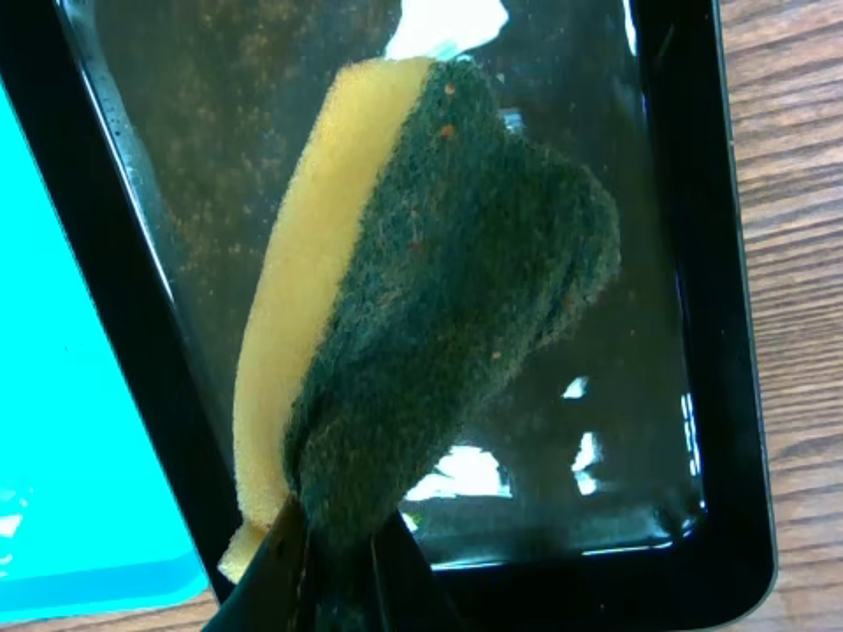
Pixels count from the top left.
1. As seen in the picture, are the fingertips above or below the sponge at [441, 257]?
The fingertips appear below the sponge at [441, 257] in the picture.
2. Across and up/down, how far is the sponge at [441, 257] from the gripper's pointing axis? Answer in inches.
Shift 0.7 in right and 1.6 in up.
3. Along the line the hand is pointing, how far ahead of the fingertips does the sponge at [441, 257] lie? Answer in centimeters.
Around 1.9 cm to go.
